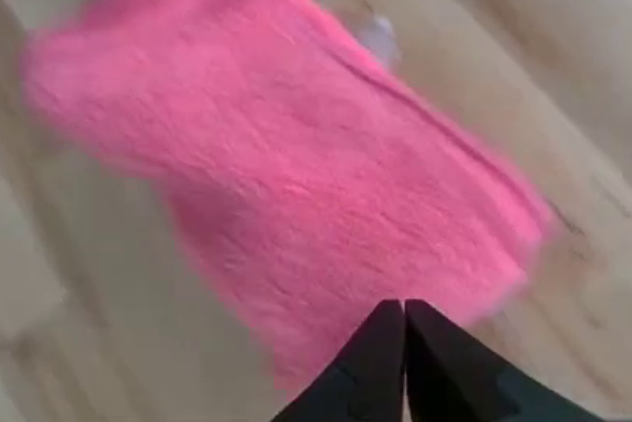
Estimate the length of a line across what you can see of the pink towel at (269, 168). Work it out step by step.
Actual size ~ 9.4 cm
Edge pixels: (183, 246), (382, 67)
Size in pixels = sqrt((382 - 183)**2 + (246 - 67)**2) = 268 px
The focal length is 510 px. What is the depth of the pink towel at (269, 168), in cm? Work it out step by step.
Depth = focal length * actual size / size in pixels = 510 * 9.4 / 268 = 17.9 cm
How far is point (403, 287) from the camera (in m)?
0.157
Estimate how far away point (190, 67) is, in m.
0.180
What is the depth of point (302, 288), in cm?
16.6
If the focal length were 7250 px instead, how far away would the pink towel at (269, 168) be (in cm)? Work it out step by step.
Depth = focal length * actual size / size in pixels = 7250 * 9.4 / 268 = 254.3 cm
